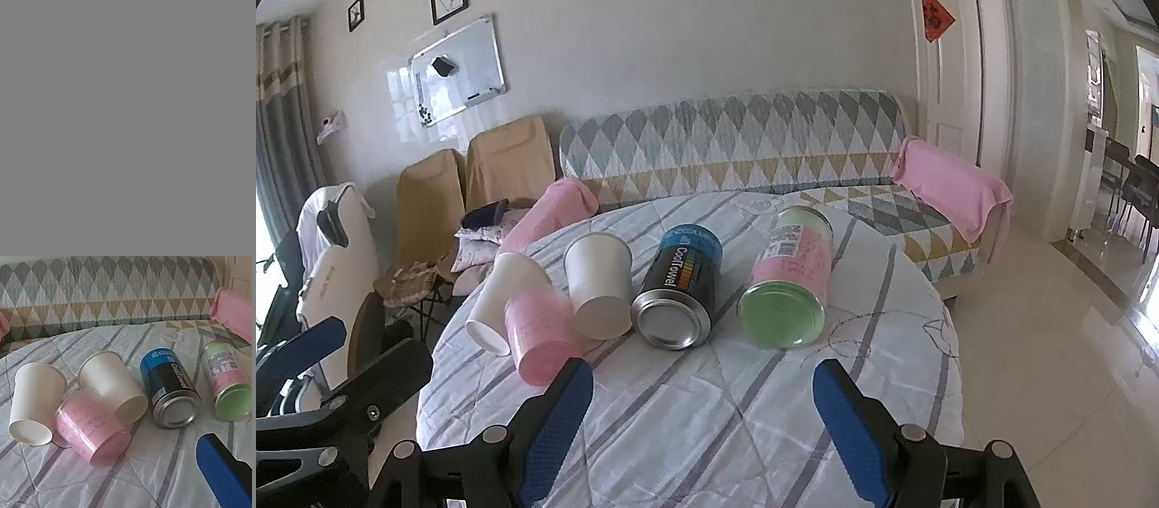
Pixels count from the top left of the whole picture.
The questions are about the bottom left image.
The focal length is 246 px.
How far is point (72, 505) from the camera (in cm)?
20.9
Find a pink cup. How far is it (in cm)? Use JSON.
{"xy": [93, 427], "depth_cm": 23.7}
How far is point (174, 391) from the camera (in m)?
0.273
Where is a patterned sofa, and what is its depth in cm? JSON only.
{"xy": [99, 294], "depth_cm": 138.8}
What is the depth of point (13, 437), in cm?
27.4
